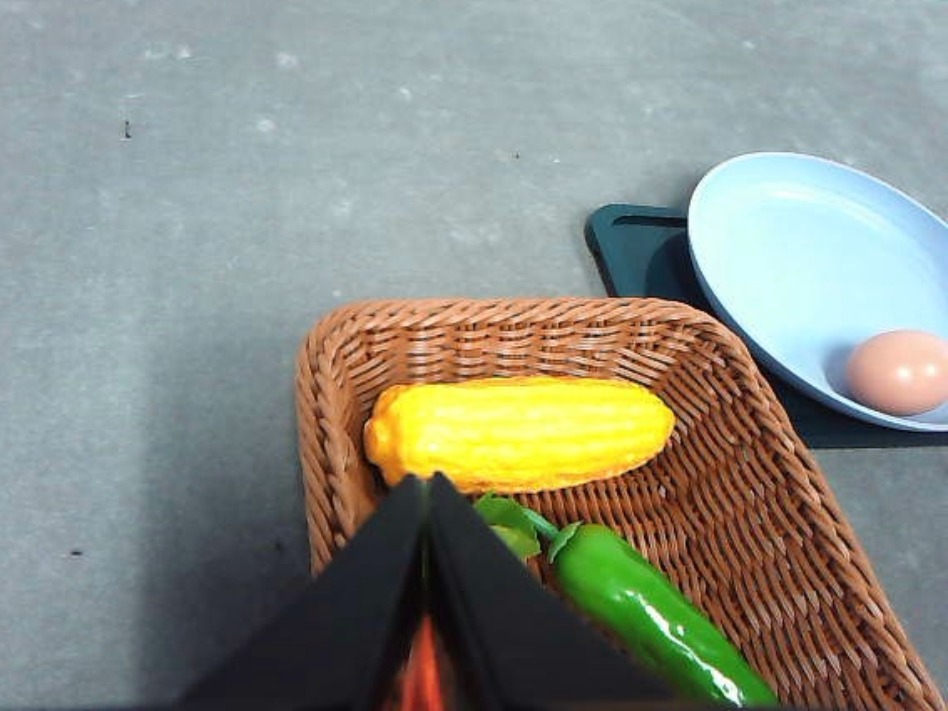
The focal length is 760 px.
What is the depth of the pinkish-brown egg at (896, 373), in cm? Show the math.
Actual span ≈ 4.5 cm
Opposite edges: (896, 330), (896, 415)
Apparent span = 415 − 330 = 85 px
Distance from the camera = focal length × actual span / apparent span = 760 × 4.5 / 85 = 40.2 cm
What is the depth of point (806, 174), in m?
0.515
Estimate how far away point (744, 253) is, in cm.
47.4
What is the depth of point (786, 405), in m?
0.400
